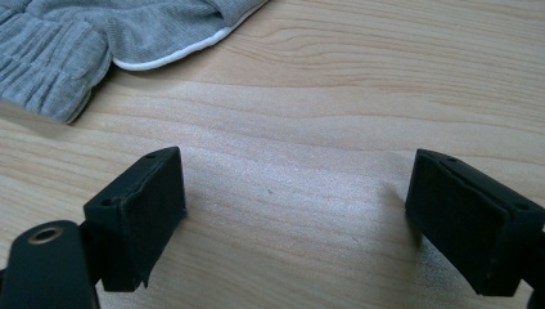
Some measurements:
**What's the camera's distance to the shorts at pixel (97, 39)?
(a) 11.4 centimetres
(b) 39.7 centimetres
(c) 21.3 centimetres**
(a)

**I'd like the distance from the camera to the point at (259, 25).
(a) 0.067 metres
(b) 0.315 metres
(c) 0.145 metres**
(c)

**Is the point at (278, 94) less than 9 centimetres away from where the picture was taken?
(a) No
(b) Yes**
(a)

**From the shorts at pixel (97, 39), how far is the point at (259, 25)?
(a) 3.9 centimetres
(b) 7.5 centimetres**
(b)

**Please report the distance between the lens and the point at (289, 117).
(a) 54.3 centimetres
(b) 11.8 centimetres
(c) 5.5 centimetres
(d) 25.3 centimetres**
(b)

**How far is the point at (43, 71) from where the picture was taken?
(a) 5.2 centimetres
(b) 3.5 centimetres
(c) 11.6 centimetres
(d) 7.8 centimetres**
(c)

